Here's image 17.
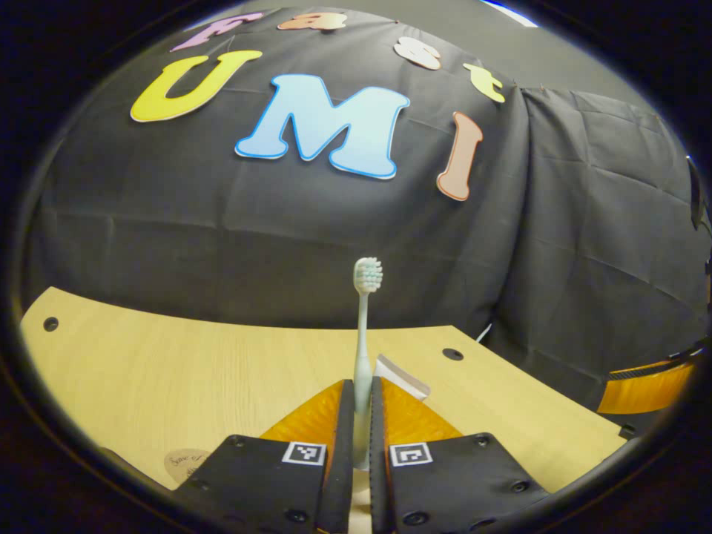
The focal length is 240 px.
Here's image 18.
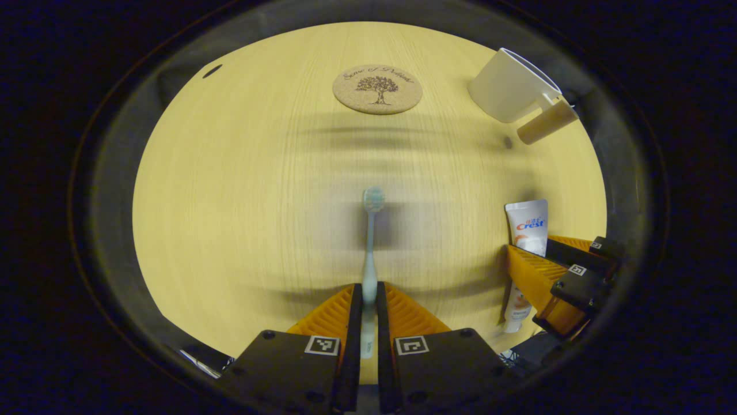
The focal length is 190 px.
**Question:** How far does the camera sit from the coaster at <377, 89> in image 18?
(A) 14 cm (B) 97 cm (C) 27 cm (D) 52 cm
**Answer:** A

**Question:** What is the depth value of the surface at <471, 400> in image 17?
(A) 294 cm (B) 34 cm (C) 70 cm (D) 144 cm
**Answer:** B

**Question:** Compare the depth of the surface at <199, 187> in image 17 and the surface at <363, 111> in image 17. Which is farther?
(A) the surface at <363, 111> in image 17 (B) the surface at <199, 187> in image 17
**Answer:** A

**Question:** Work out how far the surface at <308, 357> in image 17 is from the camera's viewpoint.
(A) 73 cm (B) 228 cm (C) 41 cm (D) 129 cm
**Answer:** C

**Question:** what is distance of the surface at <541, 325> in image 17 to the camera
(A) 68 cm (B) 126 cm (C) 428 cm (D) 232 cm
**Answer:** A

